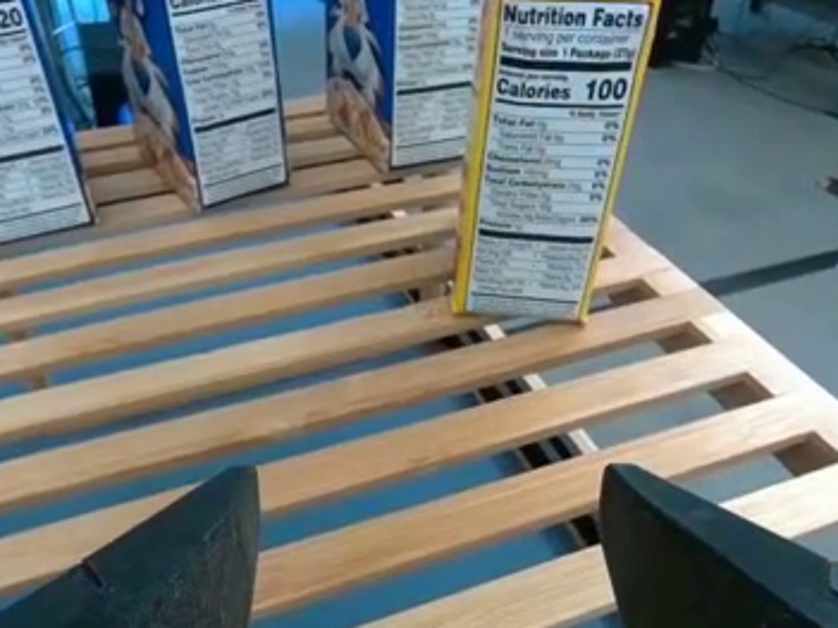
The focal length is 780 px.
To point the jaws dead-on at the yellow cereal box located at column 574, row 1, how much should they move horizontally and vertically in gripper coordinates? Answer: Move 3.6 centimetres to the right and 7.5 centimetres up.
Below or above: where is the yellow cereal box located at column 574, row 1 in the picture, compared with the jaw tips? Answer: In the picture, the yellow cereal box located at column 574, row 1 is above the jaw tips.
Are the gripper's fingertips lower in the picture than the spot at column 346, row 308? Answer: Yes.
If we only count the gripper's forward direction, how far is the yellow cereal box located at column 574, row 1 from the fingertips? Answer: 10.2 centimetres more.
